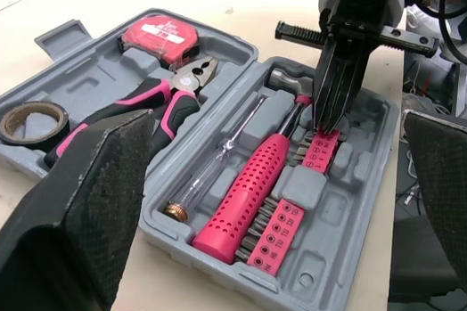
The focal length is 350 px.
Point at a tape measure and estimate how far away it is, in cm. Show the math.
Pixel: (163, 32)
Edges: (127, 28), (193, 48)
Span in pixels = √((193 - 127)² + (48 - 28)²) = 69 px
Real span ≈ 6.3 cm
Distance = focal length · real span / span in pixels = 350 · 6.3 / 69 = 32.0 cm
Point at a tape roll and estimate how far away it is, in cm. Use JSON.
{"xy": [31, 122], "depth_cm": 23.7}
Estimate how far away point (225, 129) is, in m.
0.259
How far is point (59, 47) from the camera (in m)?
0.309
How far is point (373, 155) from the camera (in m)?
0.264
